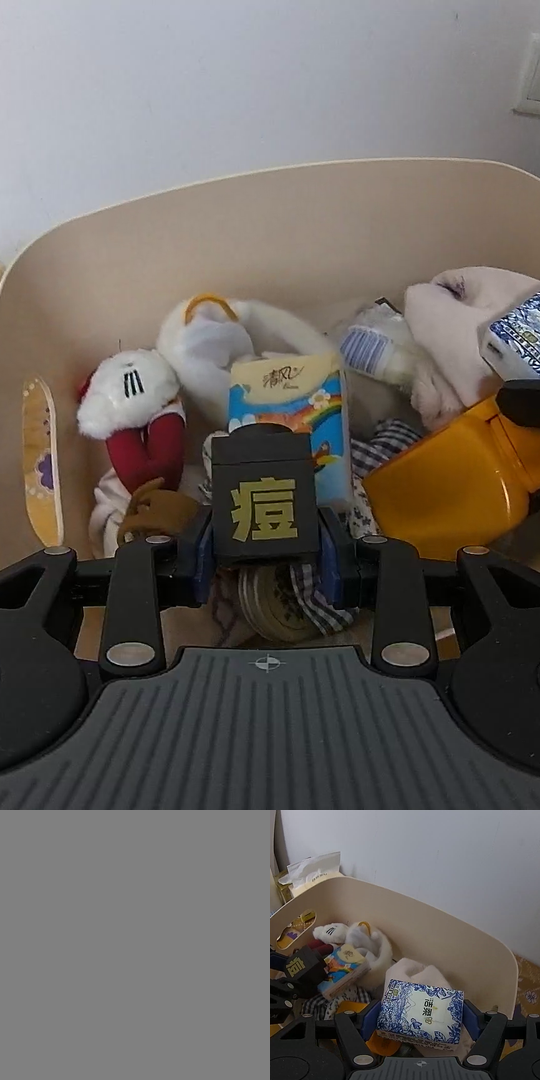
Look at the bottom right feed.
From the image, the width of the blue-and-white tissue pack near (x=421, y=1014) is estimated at 55 millimeters.
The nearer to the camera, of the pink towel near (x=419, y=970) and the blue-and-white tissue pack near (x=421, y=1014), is the blue-and-white tissue pack.
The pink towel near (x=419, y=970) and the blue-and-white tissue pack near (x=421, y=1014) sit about 82 millimeters from each other.
